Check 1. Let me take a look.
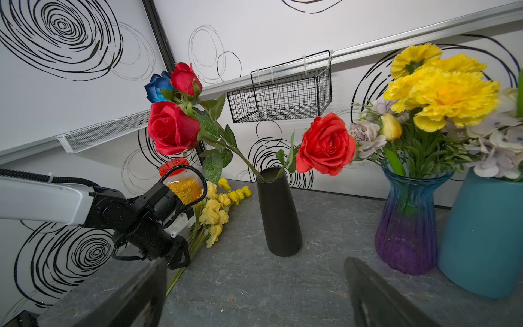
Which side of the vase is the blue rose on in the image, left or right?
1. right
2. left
2. left
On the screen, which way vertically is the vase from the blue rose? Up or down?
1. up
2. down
2. down
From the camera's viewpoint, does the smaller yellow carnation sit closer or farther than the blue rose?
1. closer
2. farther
2. farther
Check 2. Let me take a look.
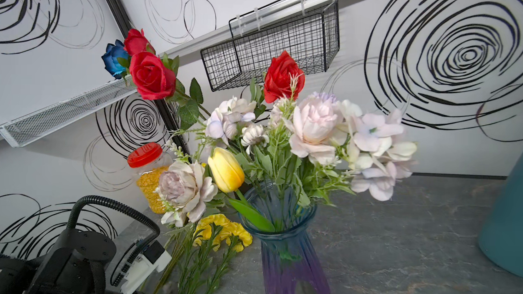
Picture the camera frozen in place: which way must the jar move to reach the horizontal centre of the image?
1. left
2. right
2. right
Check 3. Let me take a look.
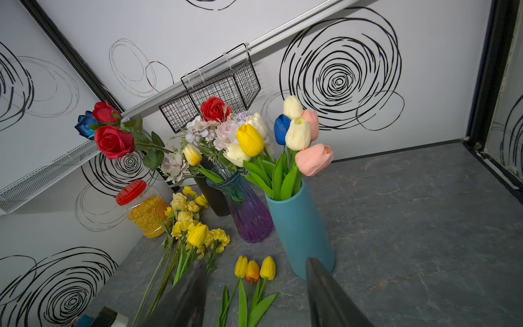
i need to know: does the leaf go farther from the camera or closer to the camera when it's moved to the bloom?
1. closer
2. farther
1. closer
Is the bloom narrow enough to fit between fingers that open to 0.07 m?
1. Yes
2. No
1. Yes
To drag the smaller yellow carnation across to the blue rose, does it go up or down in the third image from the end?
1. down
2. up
2. up
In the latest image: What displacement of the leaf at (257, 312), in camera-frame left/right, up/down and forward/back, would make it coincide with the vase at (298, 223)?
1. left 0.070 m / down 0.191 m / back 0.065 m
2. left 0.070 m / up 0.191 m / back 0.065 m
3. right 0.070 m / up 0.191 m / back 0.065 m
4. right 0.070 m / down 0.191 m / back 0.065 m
3. right 0.070 m / up 0.191 m / back 0.065 m
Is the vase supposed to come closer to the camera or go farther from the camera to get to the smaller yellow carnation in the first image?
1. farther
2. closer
1. farther
